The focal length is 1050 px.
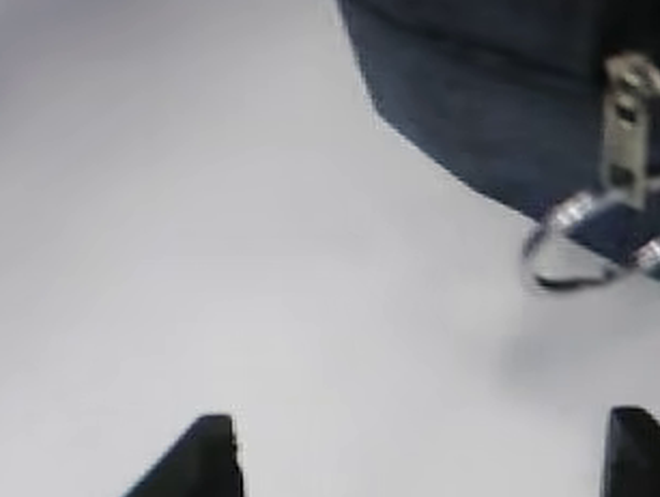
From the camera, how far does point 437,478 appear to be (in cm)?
20.6

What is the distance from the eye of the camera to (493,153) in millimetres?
182

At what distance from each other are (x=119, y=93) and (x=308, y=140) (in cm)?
5.0

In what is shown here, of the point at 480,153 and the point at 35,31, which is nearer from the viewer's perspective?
the point at 480,153

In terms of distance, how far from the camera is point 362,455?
0.21 meters

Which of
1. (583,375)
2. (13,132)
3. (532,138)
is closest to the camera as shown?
(532,138)

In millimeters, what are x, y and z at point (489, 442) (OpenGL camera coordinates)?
(31, -38, -205)

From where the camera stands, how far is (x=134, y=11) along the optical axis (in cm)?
26.3

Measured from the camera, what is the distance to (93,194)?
24.9 cm

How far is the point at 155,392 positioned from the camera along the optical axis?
22.9 centimetres

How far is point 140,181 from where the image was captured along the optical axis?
246mm

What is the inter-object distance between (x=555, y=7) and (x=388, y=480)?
11.4cm

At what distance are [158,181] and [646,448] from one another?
163 mm

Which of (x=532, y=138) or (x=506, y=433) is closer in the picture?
(x=532, y=138)

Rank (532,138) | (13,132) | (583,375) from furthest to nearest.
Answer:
1. (13,132)
2. (583,375)
3. (532,138)

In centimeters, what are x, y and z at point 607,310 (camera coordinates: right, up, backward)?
(5.5, -1.2, -20.6)

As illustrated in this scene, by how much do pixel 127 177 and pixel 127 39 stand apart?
3.7 centimetres

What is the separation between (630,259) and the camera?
19.4 cm

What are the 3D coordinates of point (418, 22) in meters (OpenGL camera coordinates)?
(0.012, 0.030, -0.140)

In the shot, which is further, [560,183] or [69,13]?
[69,13]

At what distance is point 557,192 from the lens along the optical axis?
0.608 feet

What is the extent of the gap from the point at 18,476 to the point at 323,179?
0.298 feet

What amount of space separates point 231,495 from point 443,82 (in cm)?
7.3
